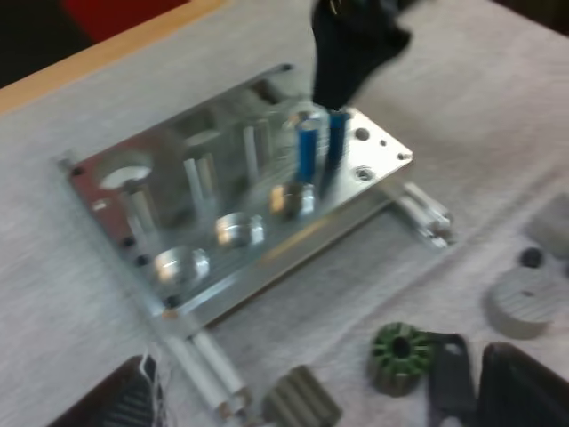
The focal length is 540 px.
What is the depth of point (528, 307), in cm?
39.1
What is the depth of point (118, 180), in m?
0.459
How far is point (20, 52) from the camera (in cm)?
89.6
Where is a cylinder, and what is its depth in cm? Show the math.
Location: (307, 129)
Opposite edges: (308, 119), (308, 181)
Size in the image = 181 − 119 = 62 px
Physical size ≈ 5.1 cm
Distance from the camera = focal length × physical size ÷ size in the image = 540 × 5.1 ÷ 62 = 44.4 cm
